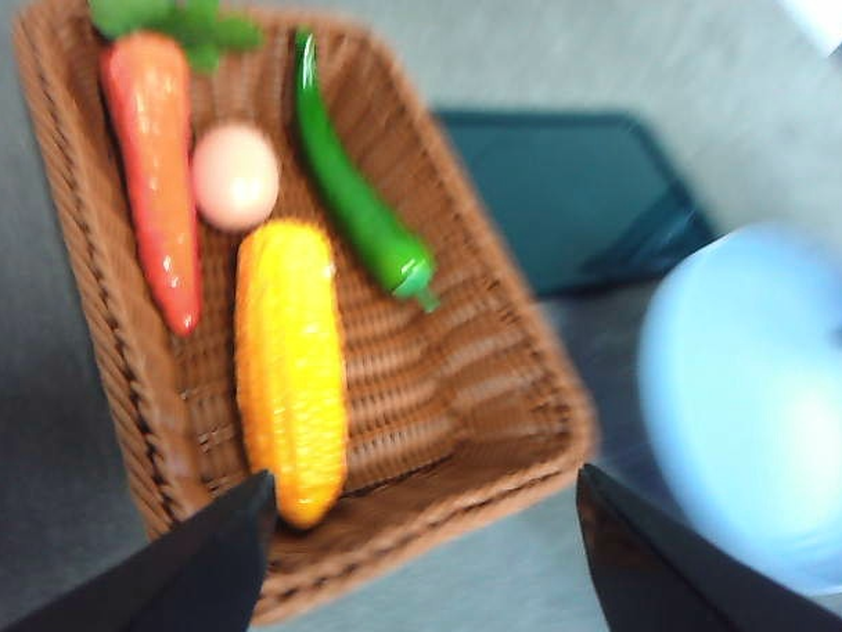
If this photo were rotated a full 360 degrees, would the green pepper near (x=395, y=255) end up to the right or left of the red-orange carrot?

right

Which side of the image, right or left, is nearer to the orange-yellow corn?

left

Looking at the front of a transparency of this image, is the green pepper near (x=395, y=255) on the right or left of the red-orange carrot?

right

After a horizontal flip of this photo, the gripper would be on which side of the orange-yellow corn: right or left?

left

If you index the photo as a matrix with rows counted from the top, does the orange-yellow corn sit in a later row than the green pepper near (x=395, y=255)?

yes

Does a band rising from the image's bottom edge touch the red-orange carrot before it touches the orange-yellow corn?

no

